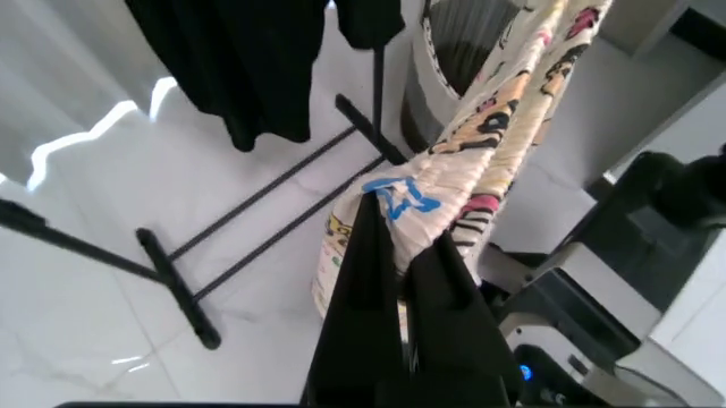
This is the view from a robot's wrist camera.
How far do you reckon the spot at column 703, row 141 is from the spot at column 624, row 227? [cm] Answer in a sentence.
The actual distance between the spot at column 703, row 141 and the spot at column 624, row 227 is close to 49.2 cm.
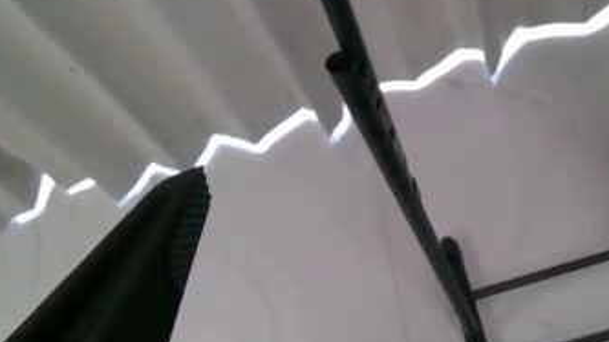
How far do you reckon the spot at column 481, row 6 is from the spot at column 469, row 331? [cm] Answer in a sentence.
The actual distance between the spot at column 481, row 6 and the spot at column 469, row 331 is close to 66.2 cm.
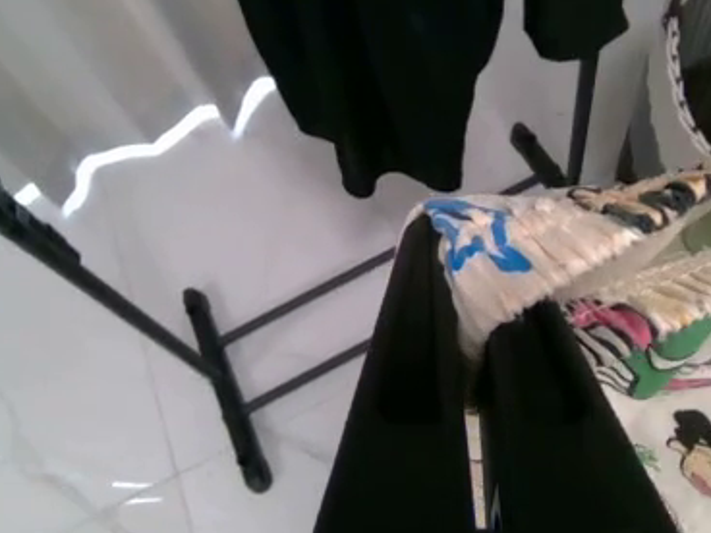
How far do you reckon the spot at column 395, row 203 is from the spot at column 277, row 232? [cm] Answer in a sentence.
The actual distance between the spot at column 395, row 203 and the spot at column 277, row 232 is close to 24.0 cm.
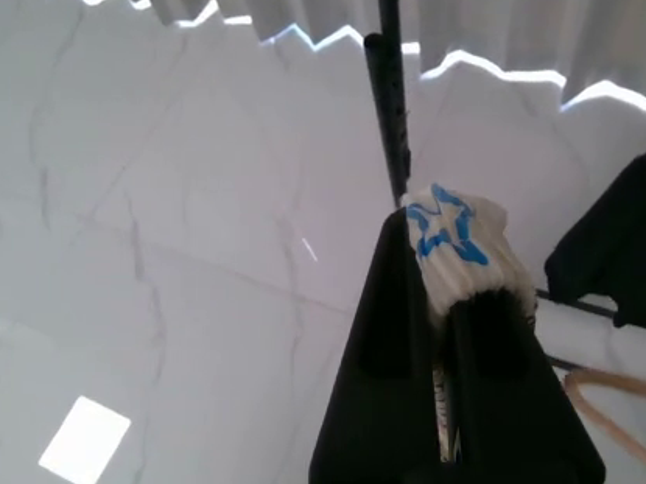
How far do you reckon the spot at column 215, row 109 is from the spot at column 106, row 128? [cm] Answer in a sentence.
The actual distance between the spot at column 215, row 109 and the spot at column 106, row 128 is close to 32.6 cm.
